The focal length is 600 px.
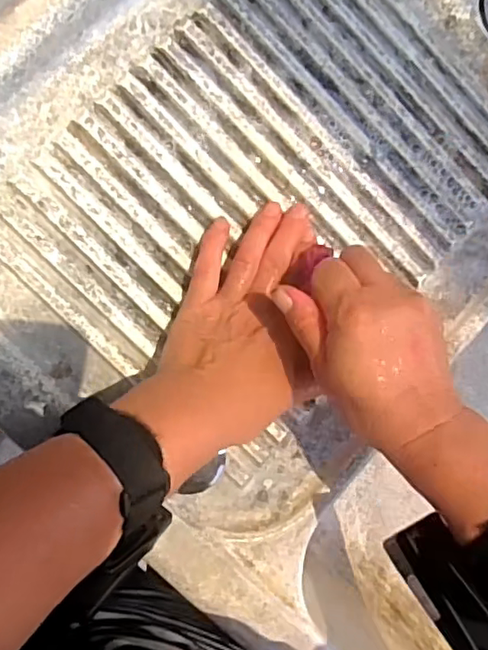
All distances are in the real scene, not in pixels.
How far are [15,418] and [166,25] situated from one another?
0.894ft

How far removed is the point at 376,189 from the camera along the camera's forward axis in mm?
421

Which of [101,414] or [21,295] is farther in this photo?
[21,295]

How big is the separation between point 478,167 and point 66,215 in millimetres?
299

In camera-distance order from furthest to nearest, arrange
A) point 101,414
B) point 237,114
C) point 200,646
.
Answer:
point 237,114, point 200,646, point 101,414

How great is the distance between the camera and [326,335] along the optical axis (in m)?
0.326

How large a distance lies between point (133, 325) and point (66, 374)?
51 millimetres

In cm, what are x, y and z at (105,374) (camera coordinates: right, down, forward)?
(-8.8, 3.1, 38.0)

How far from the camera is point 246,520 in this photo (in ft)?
1.319

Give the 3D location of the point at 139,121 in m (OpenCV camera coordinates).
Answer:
(-0.069, -0.133, 0.384)

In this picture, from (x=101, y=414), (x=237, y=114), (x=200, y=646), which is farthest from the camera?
(x=237, y=114)

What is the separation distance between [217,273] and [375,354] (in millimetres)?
118

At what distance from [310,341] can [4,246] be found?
196 millimetres

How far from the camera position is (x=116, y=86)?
38.3 centimetres

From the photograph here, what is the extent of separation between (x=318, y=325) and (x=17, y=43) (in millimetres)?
237

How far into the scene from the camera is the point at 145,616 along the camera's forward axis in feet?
1.247

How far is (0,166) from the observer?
36.8 cm

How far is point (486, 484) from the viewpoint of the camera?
29.4 cm

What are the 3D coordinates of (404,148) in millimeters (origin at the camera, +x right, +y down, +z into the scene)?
(116, -128, 425)

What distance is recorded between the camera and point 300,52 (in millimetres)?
409

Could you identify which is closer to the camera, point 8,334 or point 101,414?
point 101,414

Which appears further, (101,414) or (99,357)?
(99,357)

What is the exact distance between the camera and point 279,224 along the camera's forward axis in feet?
1.289
